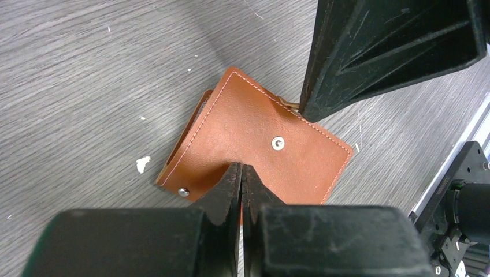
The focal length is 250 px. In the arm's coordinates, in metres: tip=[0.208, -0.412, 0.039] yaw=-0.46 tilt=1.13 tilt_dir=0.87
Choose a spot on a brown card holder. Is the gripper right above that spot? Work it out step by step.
Brown card holder: pixel (244, 118)
Spot straight below the gripper: (225, 172)
Gap right in the image: about 0.000 m
Gap up in the image: about 0.031 m
Image right, in the arm's axes = (cos(yaw), sin(yaw)) = (cos(-0.46), sin(-0.46)) = (0.896, -0.444)
Image up, in the arm's axes = (-sin(yaw), cos(yaw)) = (0.444, 0.896)
Move = gap right * image right + gap up * image up = 0.000 * (0.896, -0.444) + 0.031 * (0.444, 0.896) = (0.014, 0.028) m
Target = tip + move = (0.208, -0.412) + (0.014, 0.028) = (0.222, -0.384) m
Distance to move = sqrt(0.014^2 + 0.028^2) = 0.031 m
Lined up (within 0.02 m)? 0.031 >= 0.02, so no
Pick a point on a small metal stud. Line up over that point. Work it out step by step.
Small metal stud: pixel (182, 190)
Spot straight below the gripper: (225, 172)
Gap right in the image: about -0.032 m
Gap up in the image: about -0.012 m
Image right, in the arm's axes = (cos(yaw), sin(yaw)) = (cos(-0.46), sin(-0.46)) = (0.896, -0.444)
Image up, in the arm's axes = (-sin(yaw), cos(yaw)) = (0.444, 0.896)
Move = gap right * image right + gap up * image up = -0.032 * (0.896, -0.444) + (-0.012) * (0.444, 0.896) = (-0.034, 0.003) m
Target = tip + move = (0.208, -0.412) + (-0.034, 0.003) = (0.174, -0.409) m
Distance to move = sqrt((-0.034)^2 + 0.003^2) = 0.034 m
Lined up already (within 0.02 m)? 0.034 >= 0.02, so no
